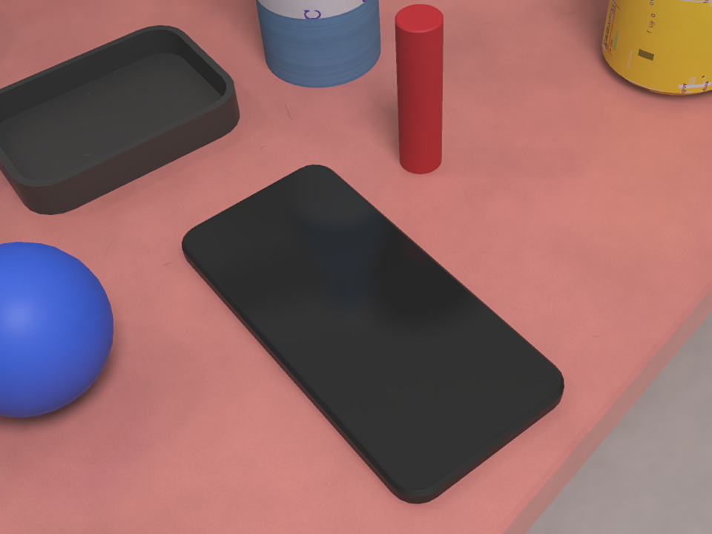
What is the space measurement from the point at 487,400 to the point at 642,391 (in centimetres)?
7.7

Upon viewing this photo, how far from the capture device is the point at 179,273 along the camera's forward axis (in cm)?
38.7

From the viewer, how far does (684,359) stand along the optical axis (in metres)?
1.225

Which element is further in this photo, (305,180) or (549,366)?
(305,180)

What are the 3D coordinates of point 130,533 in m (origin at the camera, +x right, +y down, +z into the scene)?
(-0.075, 0.089, 0.312)

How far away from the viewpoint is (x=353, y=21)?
0.440m

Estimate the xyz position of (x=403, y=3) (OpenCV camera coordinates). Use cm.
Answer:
(2.5, -14.3, 50.6)

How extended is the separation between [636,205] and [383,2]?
0.192m

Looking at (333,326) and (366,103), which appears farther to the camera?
(366,103)

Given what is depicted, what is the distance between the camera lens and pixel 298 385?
343 mm

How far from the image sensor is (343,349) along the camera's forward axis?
0.346 m

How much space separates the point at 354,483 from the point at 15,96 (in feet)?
0.860

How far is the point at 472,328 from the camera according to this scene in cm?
34.9

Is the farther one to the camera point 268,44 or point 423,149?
point 268,44

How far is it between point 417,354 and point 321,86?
174 mm

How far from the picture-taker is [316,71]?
45.5 centimetres

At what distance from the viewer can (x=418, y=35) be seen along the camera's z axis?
36.1 centimetres
